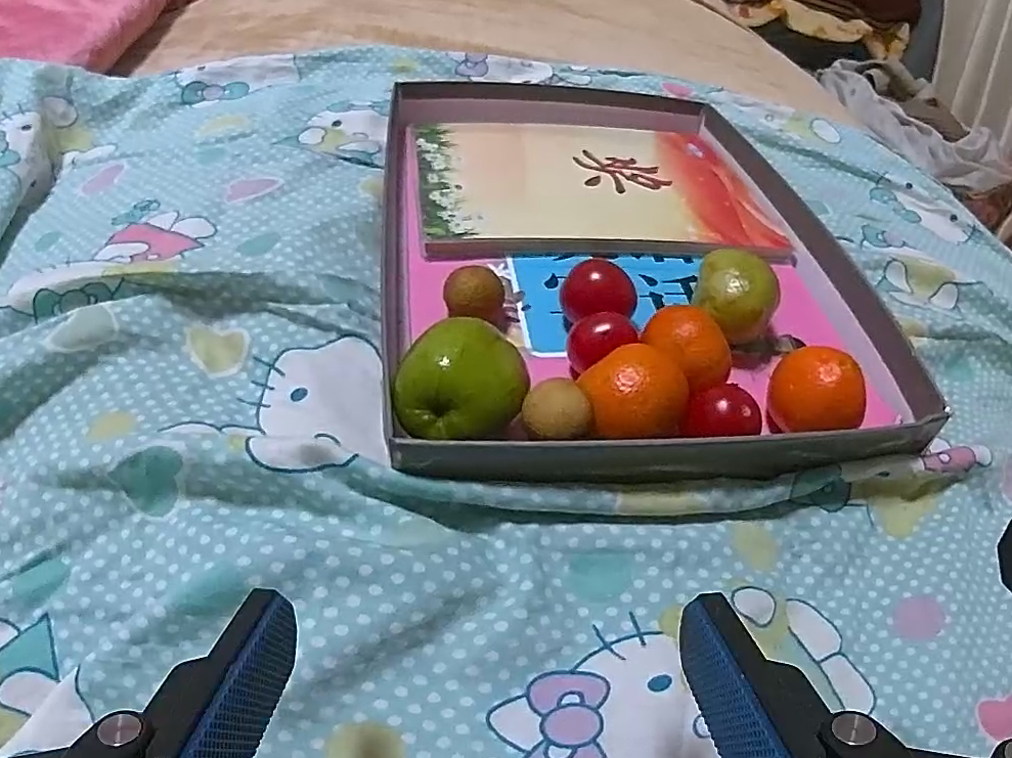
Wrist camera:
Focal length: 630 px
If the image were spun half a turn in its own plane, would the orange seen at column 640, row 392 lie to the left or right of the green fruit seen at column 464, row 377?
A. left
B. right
A
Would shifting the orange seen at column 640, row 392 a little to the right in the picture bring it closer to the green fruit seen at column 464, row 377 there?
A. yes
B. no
B
